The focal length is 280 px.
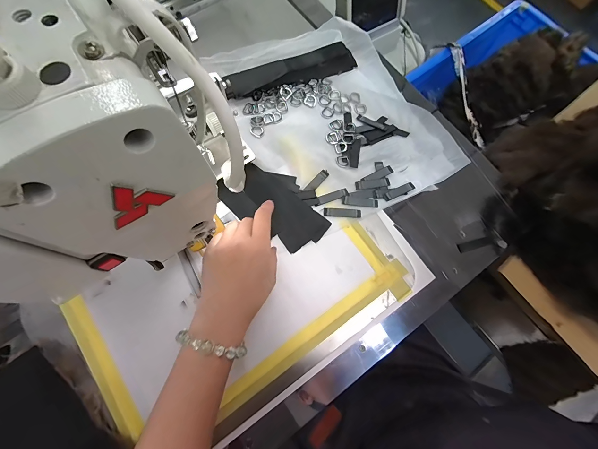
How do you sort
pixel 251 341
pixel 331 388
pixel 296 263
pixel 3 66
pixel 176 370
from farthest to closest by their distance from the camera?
pixel 331 388 > pixel 296 263 > pixel 251 341 > pixel 176 370 > pixel 3 66

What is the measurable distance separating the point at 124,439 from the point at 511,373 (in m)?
0.717

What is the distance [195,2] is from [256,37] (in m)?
0.108

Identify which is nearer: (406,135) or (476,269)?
(476,269)

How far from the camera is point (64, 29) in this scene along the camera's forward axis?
129mm

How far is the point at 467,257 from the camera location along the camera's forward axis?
1.240ft

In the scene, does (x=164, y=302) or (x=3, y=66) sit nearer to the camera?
(x=3, y=66)

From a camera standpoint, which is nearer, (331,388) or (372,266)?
(372,266)

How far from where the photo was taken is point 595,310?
1.271 ft

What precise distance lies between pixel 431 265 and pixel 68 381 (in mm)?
447

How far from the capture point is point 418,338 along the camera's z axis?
0.488 metres

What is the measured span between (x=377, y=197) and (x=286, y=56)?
27.4 centimetres

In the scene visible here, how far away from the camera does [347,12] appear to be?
0.522 metres

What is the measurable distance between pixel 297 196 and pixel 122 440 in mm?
332

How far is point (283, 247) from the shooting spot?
0.366 m

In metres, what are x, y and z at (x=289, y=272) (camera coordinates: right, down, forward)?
(-0.012, 0.062, 0.359)

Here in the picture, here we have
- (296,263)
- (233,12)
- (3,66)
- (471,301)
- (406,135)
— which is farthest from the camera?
(471,301)

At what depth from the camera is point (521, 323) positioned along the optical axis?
2.069ft

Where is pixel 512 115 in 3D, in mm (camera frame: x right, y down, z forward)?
(478, -245, 623)

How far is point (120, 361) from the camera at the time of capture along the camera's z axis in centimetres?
31.5

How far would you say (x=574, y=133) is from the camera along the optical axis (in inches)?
15.31

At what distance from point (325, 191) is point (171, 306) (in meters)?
0.246

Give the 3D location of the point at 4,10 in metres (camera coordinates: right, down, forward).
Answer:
(-0.137, -0.100, 0.130)
